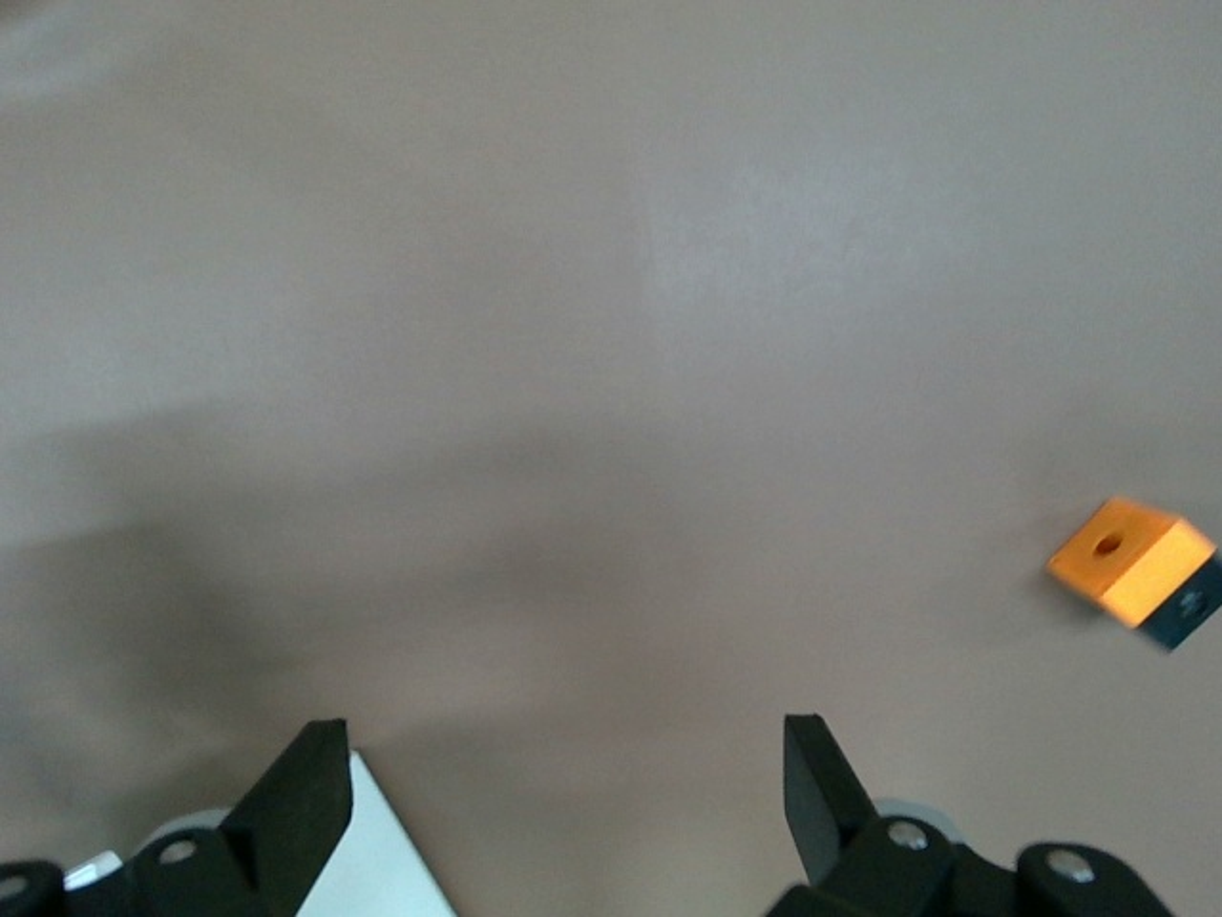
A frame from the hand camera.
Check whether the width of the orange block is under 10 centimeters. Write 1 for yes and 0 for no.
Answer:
1
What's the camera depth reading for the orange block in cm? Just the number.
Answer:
50.4
